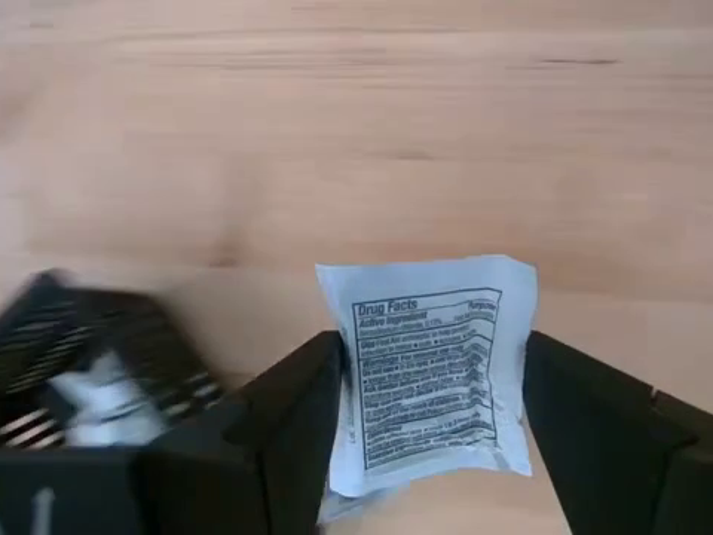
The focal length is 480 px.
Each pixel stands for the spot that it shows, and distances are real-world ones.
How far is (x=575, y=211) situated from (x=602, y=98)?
4.1 cm

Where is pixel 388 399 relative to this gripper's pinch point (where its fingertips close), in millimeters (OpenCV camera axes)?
(-10, 10, 3)

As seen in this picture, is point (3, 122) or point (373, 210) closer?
point (373, 210)

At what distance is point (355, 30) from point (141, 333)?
0.470 feet

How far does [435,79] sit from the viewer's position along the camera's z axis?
0.594 feet

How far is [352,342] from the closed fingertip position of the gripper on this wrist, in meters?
0.019

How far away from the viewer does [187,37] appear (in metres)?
0.210

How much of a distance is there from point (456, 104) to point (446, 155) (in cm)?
1.9

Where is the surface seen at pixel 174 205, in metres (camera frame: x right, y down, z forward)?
(-0.080, -0.027, 0.220)

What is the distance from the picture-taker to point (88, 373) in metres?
0.217

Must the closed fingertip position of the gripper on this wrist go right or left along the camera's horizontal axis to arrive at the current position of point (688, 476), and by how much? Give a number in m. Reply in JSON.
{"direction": "right", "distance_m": 0.021}

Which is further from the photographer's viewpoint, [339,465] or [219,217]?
[219,217]

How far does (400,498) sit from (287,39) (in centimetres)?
19.7

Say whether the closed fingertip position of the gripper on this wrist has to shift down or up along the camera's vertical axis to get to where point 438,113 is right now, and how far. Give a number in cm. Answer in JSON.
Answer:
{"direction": "up", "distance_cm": 7.8}

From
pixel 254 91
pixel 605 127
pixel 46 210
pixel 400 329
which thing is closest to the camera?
pixel 400 329

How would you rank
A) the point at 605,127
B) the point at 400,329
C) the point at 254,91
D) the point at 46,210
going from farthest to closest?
the point at 46,210 → the point at 254,91 → the point at 605,127 → the point at 400,329

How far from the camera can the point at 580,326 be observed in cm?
17.3

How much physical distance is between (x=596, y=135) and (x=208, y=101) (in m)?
0.157

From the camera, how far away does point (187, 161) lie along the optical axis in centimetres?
21.6

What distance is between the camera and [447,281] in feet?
0.347

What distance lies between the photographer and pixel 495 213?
17.7 cm

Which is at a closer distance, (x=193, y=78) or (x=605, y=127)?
(x=605, y=127)

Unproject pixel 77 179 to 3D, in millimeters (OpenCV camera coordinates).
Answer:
(-128, -41, 231)

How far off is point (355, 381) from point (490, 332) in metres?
0.033

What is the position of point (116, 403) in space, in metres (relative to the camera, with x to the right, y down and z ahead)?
(-0.101, 0.057, 0.209)

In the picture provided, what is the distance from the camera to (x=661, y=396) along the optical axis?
0.230 ft

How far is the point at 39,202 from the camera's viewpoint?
237mm
